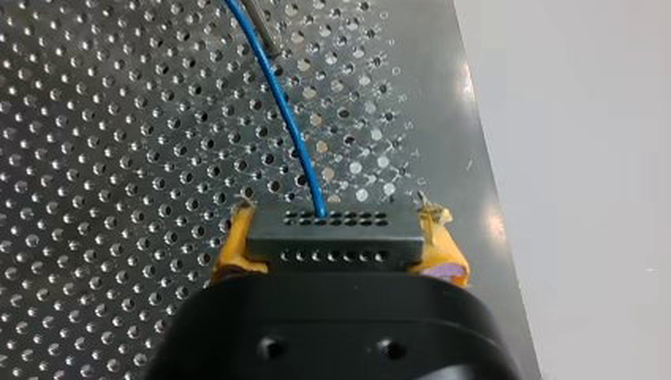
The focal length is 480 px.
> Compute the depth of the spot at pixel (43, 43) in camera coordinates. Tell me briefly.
357 mm, roughly.
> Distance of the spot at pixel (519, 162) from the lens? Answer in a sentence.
Its depth is about 357 mm.
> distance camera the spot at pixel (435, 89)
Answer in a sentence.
The camera is 350 mm from the spot at pixel (435, 89).
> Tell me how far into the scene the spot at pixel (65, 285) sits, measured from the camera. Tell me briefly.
Somewhere near 350 mm.
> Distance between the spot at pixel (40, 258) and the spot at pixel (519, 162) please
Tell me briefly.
About 361 mm, straight-line.
